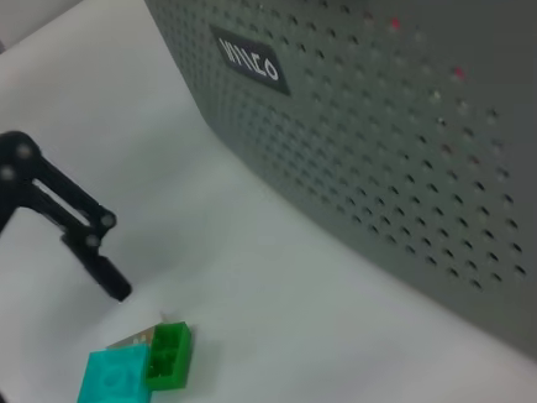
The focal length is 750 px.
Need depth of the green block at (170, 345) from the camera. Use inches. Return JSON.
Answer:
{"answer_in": 13.7}
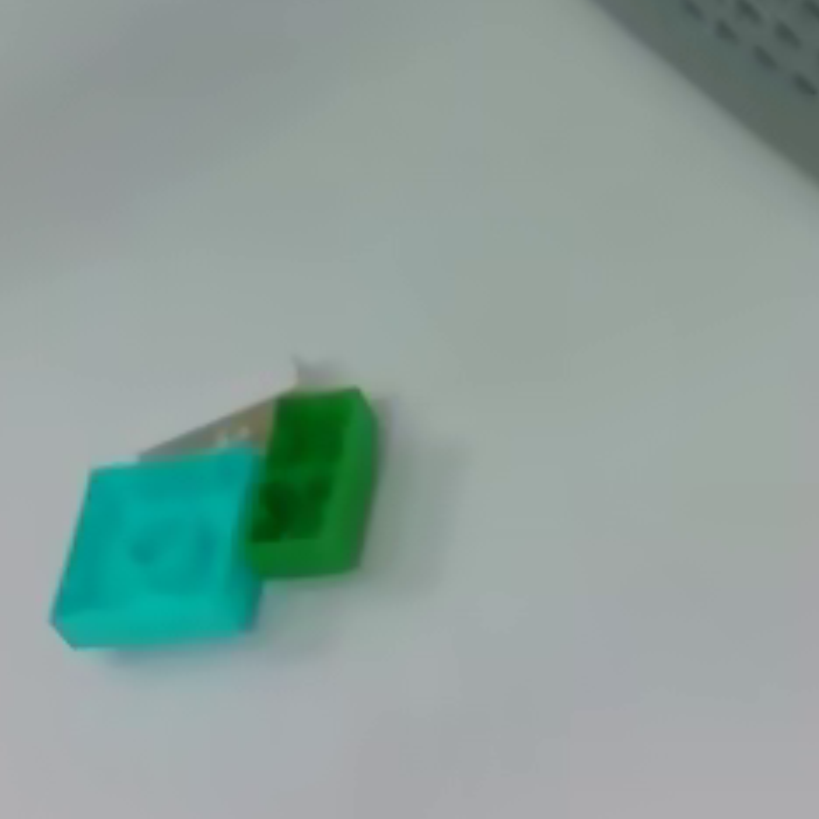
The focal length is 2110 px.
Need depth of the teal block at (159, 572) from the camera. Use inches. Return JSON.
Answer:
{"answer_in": 13.5}
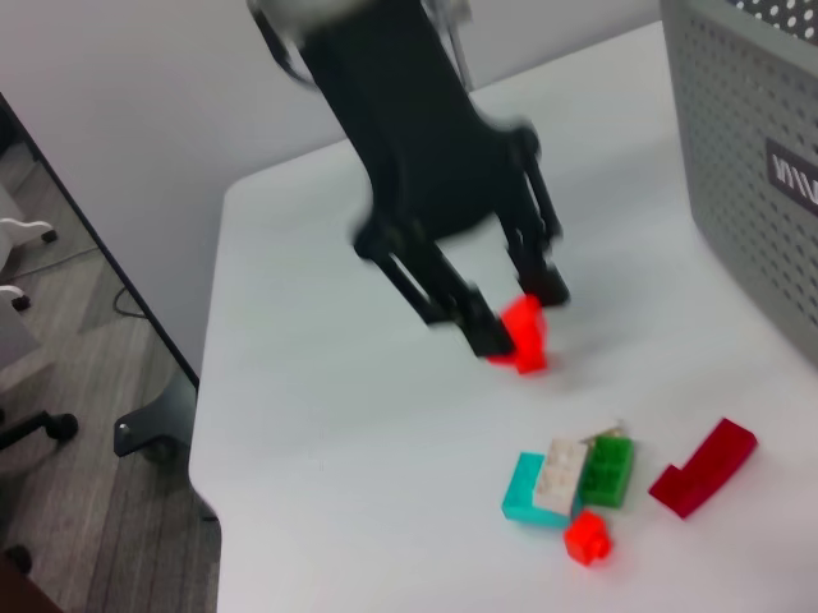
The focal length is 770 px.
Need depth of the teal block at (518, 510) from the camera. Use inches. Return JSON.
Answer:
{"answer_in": 13.2}
